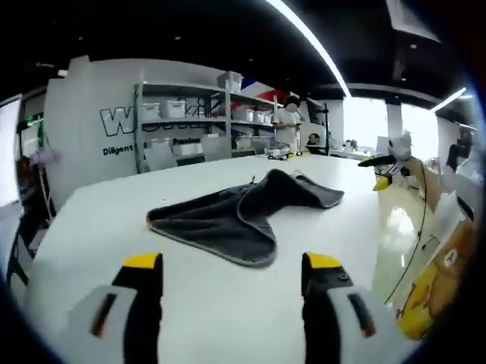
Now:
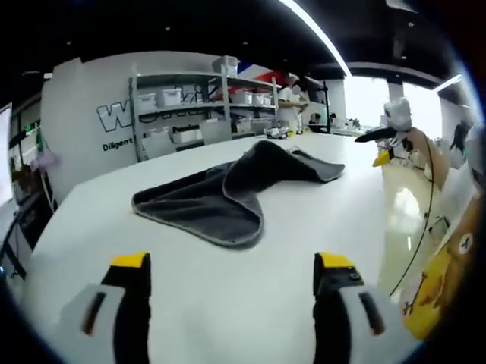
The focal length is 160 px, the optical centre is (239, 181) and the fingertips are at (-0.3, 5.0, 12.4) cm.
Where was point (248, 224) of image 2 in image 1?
[264, 247]
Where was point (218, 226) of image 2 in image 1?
[236, 247]
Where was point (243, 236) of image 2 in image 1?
[259, 257]
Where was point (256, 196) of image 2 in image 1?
[267, 220]
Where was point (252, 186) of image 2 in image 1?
[263, 210]
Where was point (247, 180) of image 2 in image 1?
[259, 205]
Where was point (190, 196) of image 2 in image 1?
[206, 217]
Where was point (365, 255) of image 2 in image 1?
[360, 270]
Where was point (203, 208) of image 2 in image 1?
[220, 231]
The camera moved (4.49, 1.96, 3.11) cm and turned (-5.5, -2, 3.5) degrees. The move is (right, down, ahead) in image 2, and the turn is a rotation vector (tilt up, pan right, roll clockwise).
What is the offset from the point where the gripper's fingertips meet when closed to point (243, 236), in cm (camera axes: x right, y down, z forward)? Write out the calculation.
Match in image 1: (259, 257)
Lens distortion: too large to triangulate
Estimated depth ≈ 21.9 cm
Right of the camera ≈ 0.6 cm
Down from the camera ≈ 7.8 cm
From the fingertips = (right, down, depth) − fingertips = (0.6, 7.8, 21.9) − (-0.3, 5.0, 12.4) = (0.9, 2.8, 9.5) cm
Between the fingers? no
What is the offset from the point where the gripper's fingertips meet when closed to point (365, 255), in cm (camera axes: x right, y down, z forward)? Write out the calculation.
Match in image 1: (360, 270)
Lens distortion: too large to triangulate
Estimated depth ≈ 14.6 cm
Right of the camera ≈ 17.1 cm
Down from the camera ≈ 10.0 cm
From the fingertips = (right, down, depth) − fingertips = (17.1, 10.0, 14.6) − (-0.3, 5.0, 12.4) = (17.4, 5.0, 2.2) cm
Between the fingers? no
